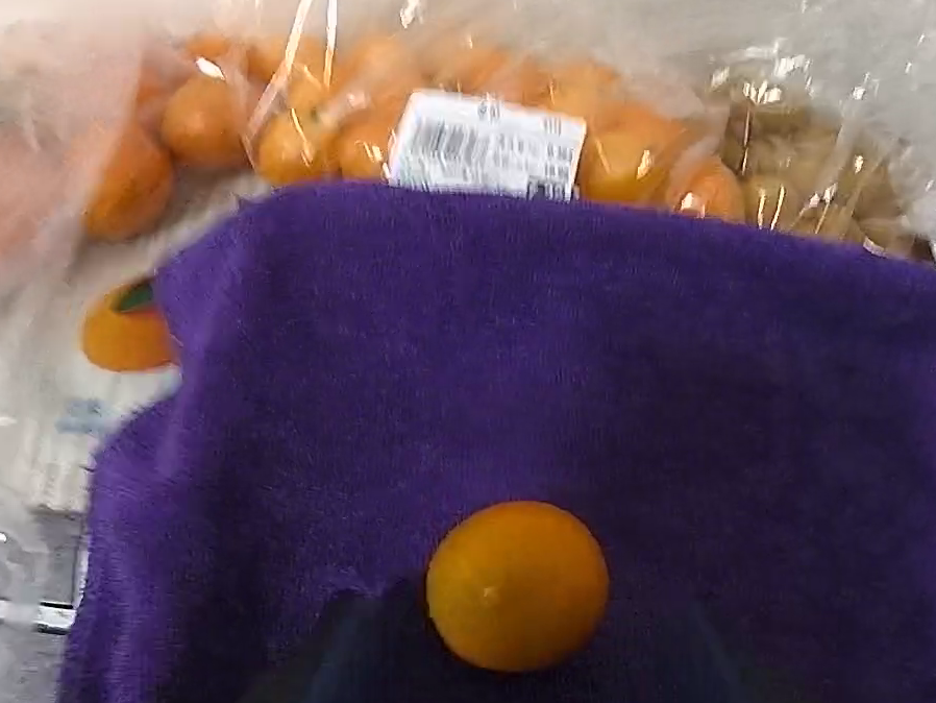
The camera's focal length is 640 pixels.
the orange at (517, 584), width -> around 3.3 centimeters
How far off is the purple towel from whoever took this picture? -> around 17.0 centimeters
